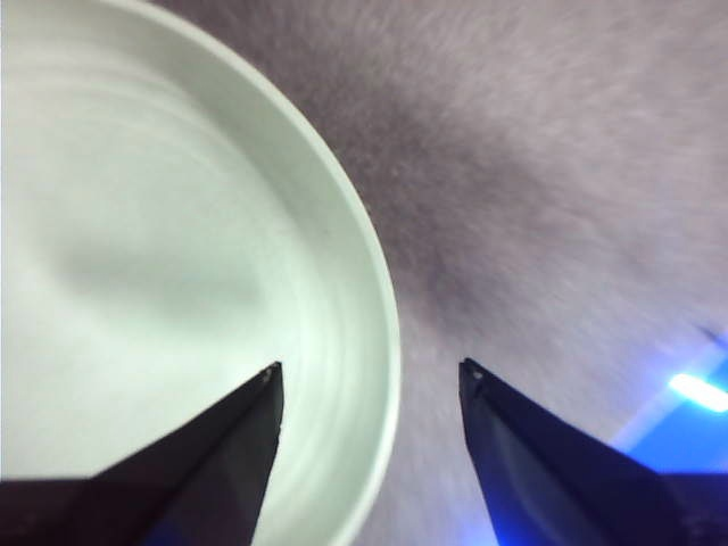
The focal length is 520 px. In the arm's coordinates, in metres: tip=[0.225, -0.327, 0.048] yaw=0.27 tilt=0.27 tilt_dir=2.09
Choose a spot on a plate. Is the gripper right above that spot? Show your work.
Plate: at (190, 245)
Spot straight below the gripper: (382, 369)
Gap right in the picture ≈ -0.060 m
Gap up in the picture ≈ 0.035 m
Picture right, in the arm's axes = (cos(yaw), sin(yaw)) = (cos(0.27), sin(0.27)) = (0.964, 0.267)
Picture up, in the arm's axes = (-sin(yaw), cos(yaw)) = (-0.267, 0.964)
Move = gap right * picture right + gap up * picture up = -0.060 * (0.964, 0.267) + 0.035 * (-0.267, 0.964) = (-0.067, 0.018) m
New position = tip + move = (0.225, -0.327) + (-0.067, 0.018) = (0.158, -0.309) m
Length of the move = sqrt((-0.067)^2 + 0.018^2) = 0.069 m
Lined up (within 0.02 m)? 0.069 >= 0.02, so no
